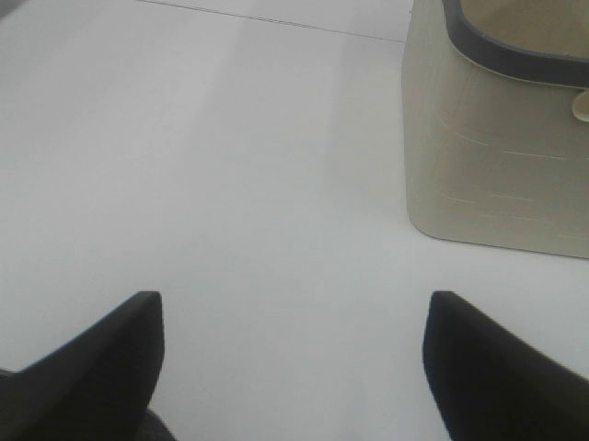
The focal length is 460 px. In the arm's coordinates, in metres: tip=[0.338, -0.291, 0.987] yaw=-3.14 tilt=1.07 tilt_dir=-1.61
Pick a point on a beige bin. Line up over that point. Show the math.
Beige bin: pixel (497, 156)
Where the gripper would land: below the picture
Error right in the picture ~ 0.167 m
Error up in the picture ~ 0.201 m
Picture right, in the arm's axes = (cos(yaw), sin(yaw)) = (cos(-3.14), sin(-3.14)) = (-1.000, -0.002)
Picture up, in the arm's axes = (-sin(yaw), cos(yaw)) = (0.002, -1.000)
Move = error right * picture right + error up * picture up = 0.167 * (-1.000, -0.002) + 0.201 * (0.002, -1.000) = (-0.167, -0.201) m
Target = tip + move = (0.338, -0.291) + (-0.167, -0.201) = (0.171, -0.492) m
Distance to move = sqrt((-0.167)**2 + (-0.201)**2) = 0.261 m
Lined up before the move (within 0.02 m)? 0.261 >= 0.02, so no
